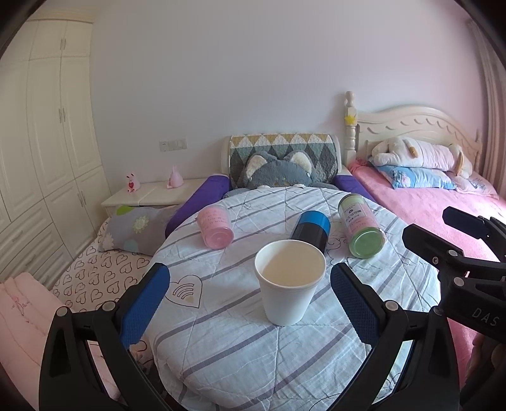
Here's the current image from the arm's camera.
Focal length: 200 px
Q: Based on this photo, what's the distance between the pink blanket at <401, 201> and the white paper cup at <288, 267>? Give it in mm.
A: I get 839 mm.
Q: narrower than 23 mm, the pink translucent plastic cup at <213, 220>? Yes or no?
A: No
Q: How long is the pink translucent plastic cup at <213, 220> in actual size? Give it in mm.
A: I'd say 87 mm.
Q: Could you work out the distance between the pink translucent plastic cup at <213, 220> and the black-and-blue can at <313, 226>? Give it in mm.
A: 174 mm or so.
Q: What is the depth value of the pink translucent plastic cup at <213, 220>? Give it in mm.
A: Roughly 348 mm from the viewpoint.
